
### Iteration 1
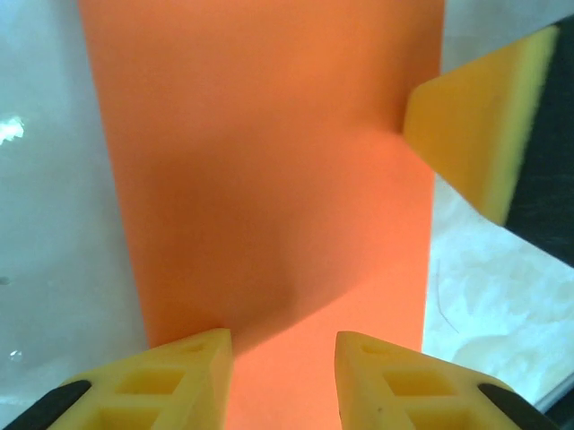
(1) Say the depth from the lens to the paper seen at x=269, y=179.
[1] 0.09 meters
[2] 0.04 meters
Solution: 1

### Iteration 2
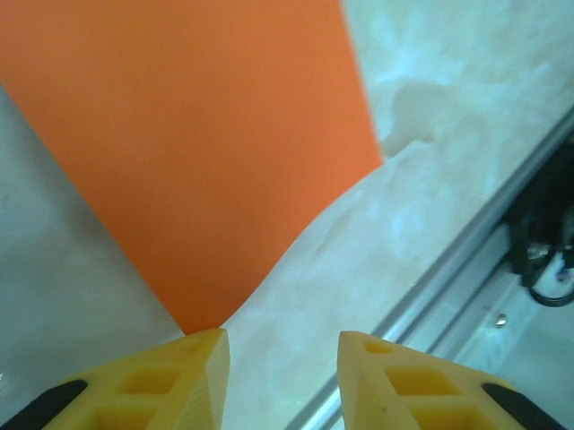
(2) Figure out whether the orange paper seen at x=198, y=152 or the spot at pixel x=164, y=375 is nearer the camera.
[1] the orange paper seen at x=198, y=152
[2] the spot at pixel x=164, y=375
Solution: 2

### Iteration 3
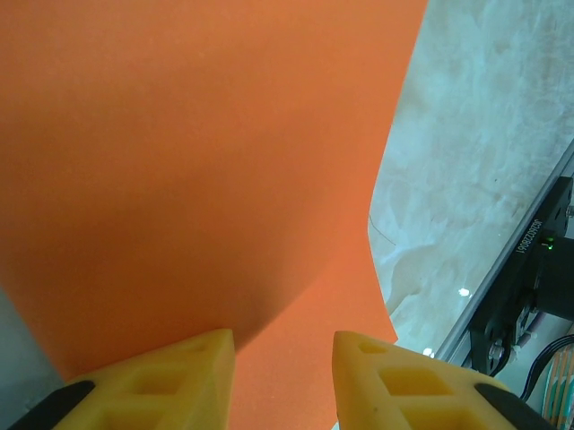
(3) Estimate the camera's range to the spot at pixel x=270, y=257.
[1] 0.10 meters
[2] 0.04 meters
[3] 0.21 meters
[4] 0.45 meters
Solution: 1
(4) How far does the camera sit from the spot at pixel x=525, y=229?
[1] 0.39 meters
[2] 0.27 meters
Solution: 2
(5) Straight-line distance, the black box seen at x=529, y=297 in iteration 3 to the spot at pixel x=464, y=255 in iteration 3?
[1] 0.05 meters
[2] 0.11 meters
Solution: 2
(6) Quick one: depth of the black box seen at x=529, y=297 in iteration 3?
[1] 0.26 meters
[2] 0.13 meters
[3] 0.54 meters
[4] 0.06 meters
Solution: 1
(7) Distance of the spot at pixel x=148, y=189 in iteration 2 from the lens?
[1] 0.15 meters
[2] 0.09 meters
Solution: 2
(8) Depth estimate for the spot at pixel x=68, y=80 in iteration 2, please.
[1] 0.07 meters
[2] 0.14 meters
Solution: 1
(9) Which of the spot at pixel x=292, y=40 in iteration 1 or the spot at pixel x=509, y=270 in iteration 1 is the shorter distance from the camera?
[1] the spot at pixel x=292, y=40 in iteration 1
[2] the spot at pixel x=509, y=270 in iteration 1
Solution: 1
